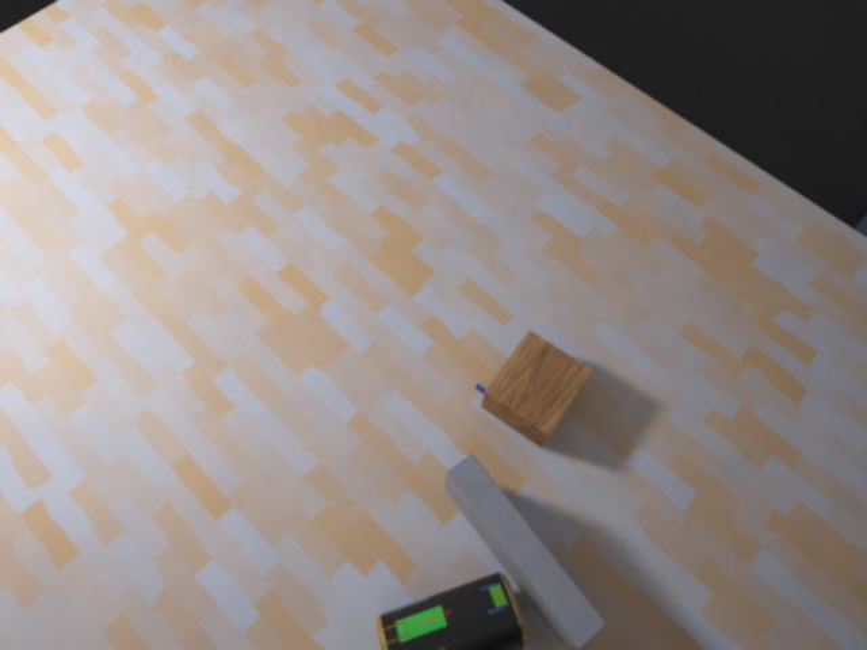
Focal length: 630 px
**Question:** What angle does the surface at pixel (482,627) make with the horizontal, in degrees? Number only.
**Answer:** 9

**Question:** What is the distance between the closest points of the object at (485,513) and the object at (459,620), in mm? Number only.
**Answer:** 7

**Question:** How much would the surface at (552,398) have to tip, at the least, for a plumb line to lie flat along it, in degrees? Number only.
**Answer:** 90

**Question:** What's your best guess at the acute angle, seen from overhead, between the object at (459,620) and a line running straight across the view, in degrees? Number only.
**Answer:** 18

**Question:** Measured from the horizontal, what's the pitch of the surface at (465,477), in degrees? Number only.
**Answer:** 0

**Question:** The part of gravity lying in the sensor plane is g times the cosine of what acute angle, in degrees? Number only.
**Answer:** 66

